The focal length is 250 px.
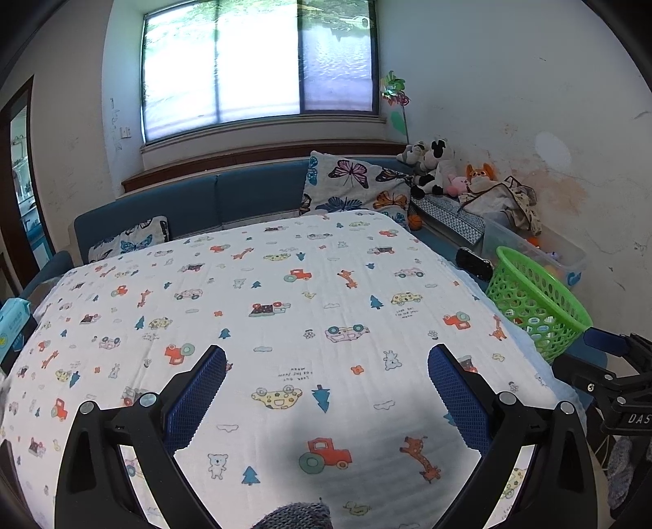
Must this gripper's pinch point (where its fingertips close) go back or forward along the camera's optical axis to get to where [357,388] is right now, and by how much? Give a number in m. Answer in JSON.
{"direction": "forward", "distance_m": 0.104}

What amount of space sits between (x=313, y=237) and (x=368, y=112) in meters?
1.950

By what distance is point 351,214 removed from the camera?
0.638 m

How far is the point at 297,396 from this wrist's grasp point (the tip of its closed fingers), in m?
0.132

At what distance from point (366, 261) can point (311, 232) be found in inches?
6.66

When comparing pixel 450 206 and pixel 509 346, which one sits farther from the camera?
pixel 450 206

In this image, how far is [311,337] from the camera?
29.5 centimetres

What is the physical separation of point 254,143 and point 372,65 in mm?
1278

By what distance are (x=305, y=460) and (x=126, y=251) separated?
1245 millimetres

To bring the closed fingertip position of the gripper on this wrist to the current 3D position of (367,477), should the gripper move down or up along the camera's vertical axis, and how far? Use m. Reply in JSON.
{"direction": "down", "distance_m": 0.131}

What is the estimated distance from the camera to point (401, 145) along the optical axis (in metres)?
1.578

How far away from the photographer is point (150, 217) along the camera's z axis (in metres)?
1.112

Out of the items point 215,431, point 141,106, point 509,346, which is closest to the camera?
point 215,431

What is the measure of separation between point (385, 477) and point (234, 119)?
2.193 meters

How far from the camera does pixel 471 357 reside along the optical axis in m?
0.252

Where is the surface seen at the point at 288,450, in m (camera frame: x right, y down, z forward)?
(-0.032, 0.152, 0.180)

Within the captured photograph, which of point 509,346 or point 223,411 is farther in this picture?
point 509,346

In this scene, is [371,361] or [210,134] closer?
[371,361]

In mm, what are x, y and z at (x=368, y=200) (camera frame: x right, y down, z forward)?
(221, -389, 1229)

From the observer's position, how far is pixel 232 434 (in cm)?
18.9

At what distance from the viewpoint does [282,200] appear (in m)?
1.273

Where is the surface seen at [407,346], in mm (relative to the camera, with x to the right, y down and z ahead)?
(98, 81, 277)

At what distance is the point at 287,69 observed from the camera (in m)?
1.497

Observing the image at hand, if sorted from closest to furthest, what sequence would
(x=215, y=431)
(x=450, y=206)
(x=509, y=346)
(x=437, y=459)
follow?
(x=437, y=459) → (x=215, y=431) → (x=509, y=346) → (x=450, y=206)

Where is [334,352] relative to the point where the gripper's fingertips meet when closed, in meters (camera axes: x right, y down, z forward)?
(0.011, 0.050, 0.146)

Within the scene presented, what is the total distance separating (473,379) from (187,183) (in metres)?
1.413

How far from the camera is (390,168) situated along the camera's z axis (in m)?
1.354
